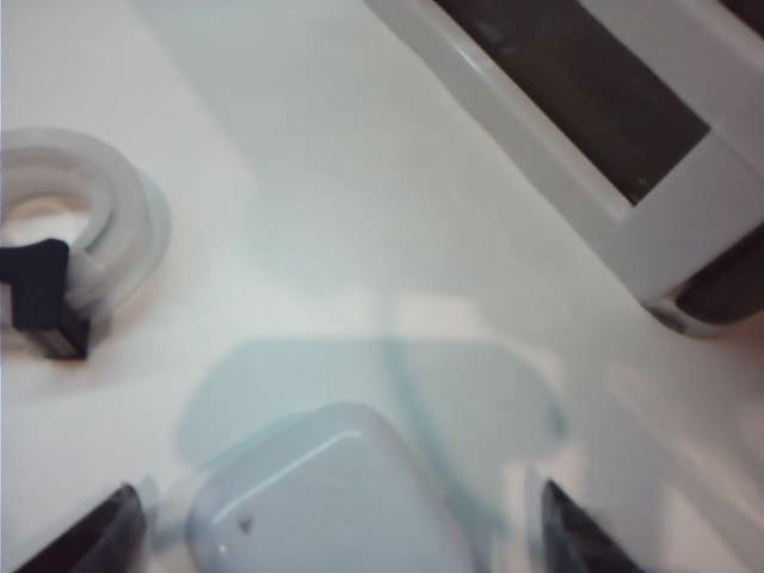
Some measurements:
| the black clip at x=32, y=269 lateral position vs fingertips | 0.06 m to the left. |
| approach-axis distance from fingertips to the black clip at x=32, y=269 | 0.03 m. |
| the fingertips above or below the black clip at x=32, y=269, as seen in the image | Below. |
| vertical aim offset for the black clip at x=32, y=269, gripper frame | 0.03 m up. |
